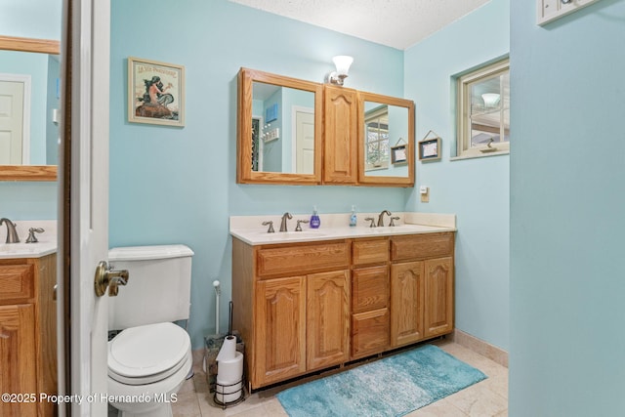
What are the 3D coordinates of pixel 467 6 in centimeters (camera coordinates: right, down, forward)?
(116, -151, 226)

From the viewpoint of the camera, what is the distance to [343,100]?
8.10 feet

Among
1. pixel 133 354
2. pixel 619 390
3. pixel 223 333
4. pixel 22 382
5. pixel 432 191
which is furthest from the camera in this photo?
pixel 432 191

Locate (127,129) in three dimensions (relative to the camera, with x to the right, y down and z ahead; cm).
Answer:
(-118, -50, 192)

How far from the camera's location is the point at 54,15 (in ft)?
1.62

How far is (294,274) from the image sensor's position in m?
1.81

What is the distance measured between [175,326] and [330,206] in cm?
145

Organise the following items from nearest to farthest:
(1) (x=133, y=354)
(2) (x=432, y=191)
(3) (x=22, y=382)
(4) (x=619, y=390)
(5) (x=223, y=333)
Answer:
(3) (x=22, y=382)
(4) (x=619, y=390)
(1) (x=133, y=354)
(5) (x=223, y=333)
(2) (x=432, y=191)

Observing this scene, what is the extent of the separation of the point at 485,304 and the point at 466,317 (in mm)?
218

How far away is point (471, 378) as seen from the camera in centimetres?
191

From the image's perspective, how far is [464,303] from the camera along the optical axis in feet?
7.84

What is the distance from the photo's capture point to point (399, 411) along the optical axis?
5.32 ft

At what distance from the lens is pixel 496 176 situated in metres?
2.15

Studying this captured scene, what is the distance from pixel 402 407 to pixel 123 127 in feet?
7.71

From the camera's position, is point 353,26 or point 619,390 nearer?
point 619,390

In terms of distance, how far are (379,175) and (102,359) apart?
2354mm

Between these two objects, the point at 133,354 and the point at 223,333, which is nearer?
the point at 133,354

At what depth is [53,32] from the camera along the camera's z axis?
500mm

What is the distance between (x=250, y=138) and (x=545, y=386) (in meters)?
1.96

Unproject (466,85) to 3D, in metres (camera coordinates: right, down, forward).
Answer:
(1.26, -1.01, 2.48)

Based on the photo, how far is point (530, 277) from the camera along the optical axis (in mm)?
886

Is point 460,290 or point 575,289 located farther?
point 460,290

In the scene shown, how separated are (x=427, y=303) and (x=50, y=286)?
2316 mm
